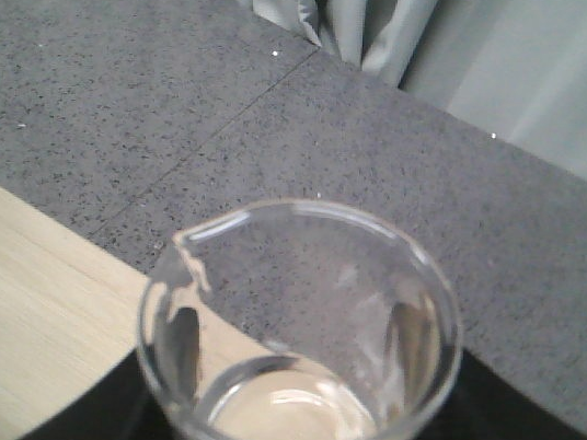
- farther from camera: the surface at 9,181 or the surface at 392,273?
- The surface at 9,181 is the more distant one.
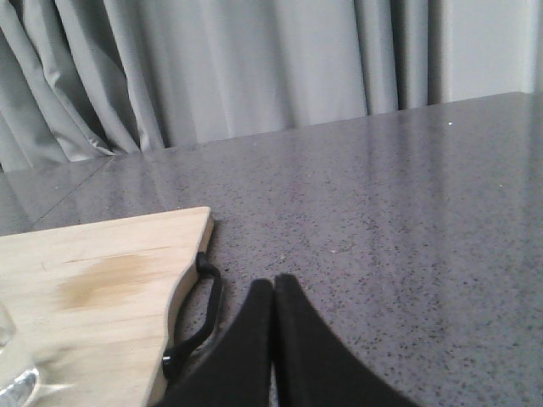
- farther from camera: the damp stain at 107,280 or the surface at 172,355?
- The damp stain at 107,280 is the more distant one.
